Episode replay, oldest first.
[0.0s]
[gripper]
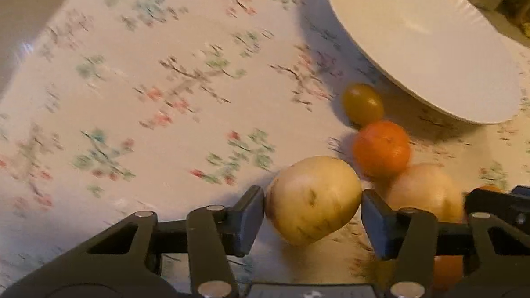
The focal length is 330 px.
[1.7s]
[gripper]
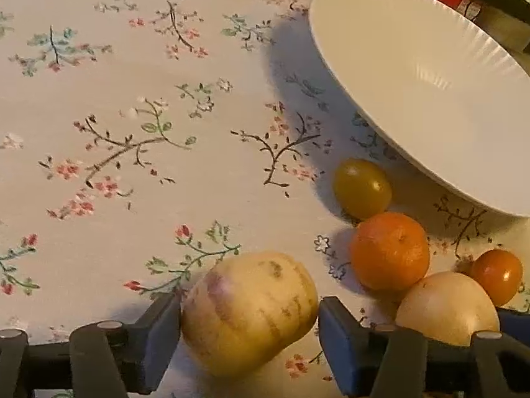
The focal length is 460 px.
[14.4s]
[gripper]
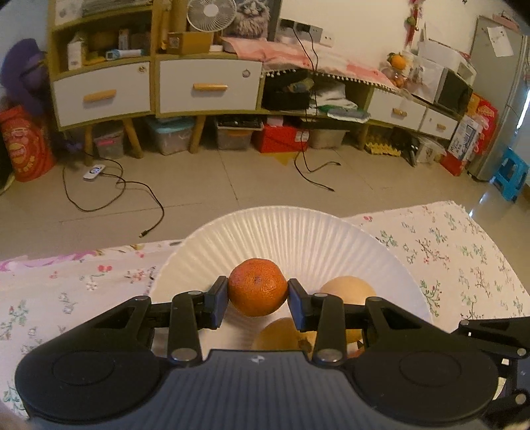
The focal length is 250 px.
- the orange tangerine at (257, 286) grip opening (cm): 3.5
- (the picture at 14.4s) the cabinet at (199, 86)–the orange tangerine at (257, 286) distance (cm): 80.8
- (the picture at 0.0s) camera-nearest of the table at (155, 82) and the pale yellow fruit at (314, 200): pale yellow fruit
